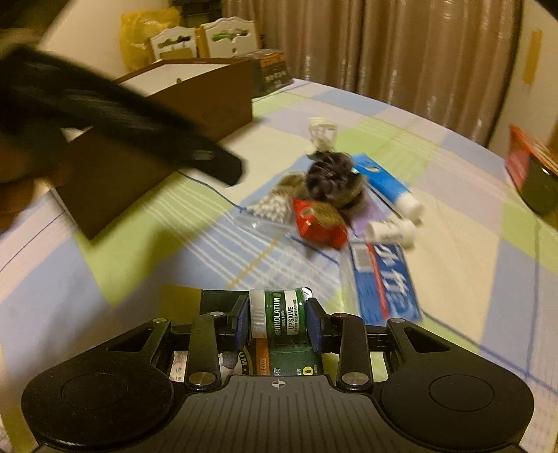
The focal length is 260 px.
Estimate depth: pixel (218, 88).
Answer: 0.332 m
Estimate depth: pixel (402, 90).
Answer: 1.149 m
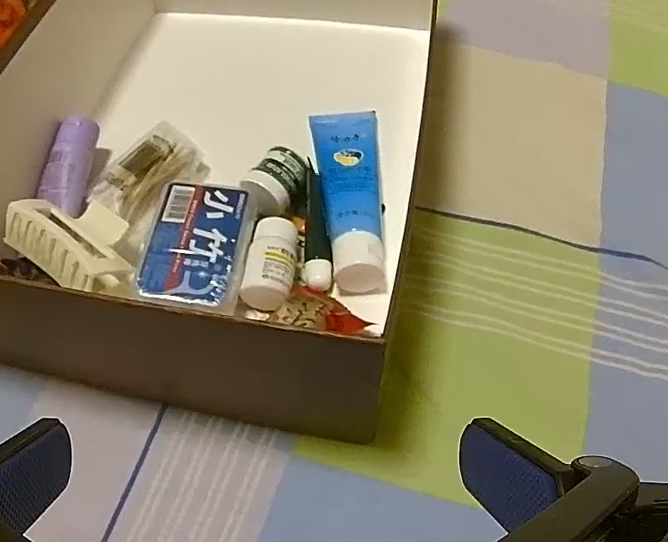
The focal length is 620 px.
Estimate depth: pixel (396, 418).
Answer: 0.321 m
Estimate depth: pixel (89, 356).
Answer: 0.286 m
